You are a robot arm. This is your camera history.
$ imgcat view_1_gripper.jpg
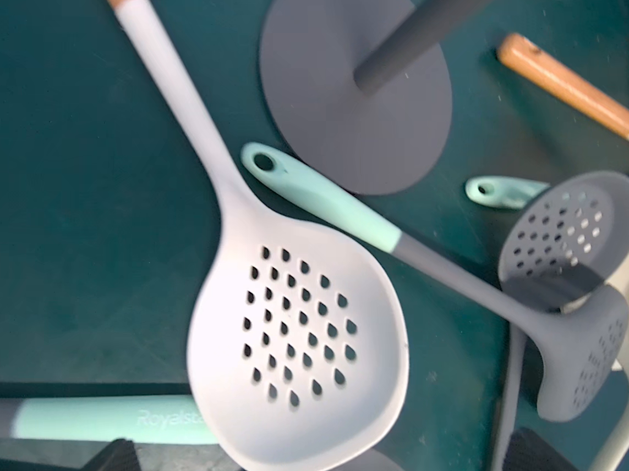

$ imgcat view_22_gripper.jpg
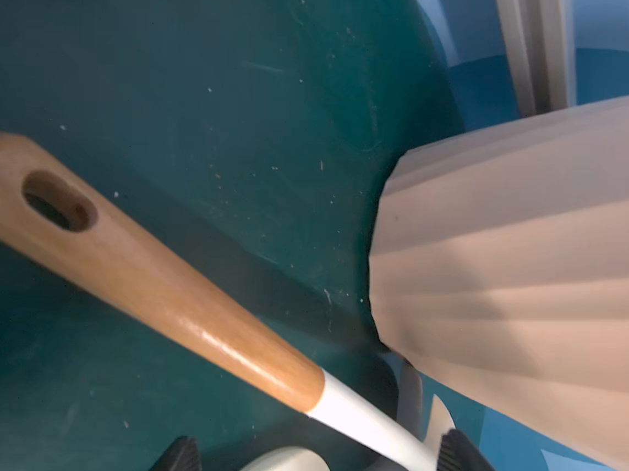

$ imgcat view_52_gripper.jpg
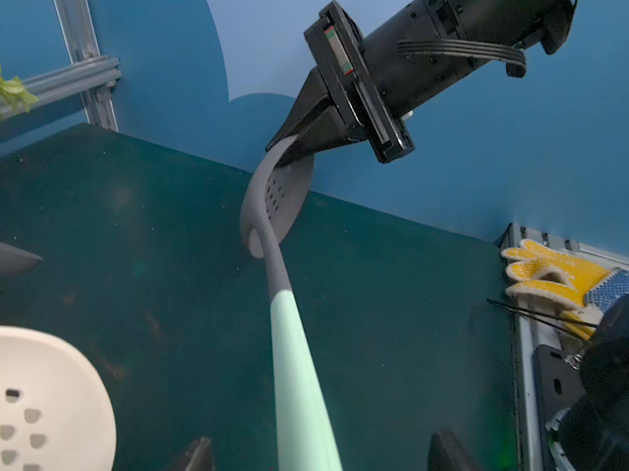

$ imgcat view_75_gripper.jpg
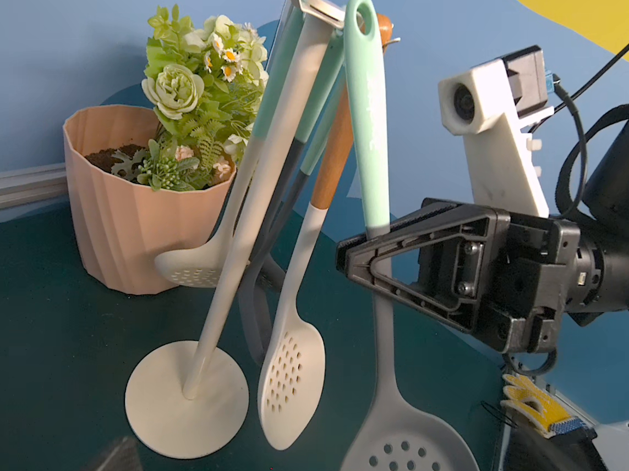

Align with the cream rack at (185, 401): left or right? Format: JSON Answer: {"estimate": "left"}
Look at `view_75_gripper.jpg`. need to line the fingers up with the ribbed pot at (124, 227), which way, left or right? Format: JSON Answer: {"estimate": "left"}
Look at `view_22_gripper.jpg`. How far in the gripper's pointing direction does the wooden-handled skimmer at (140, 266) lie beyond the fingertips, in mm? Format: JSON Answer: {"estimate_mm": 22}
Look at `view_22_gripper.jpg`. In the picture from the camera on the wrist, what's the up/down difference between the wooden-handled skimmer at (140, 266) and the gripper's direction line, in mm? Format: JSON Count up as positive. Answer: {"up_mm": 35}
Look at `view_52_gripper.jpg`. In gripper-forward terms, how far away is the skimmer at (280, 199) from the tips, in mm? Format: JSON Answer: {"estimate_mm": 204}
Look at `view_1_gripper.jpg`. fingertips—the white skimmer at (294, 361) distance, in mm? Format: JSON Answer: {"estimate_mm": 93}
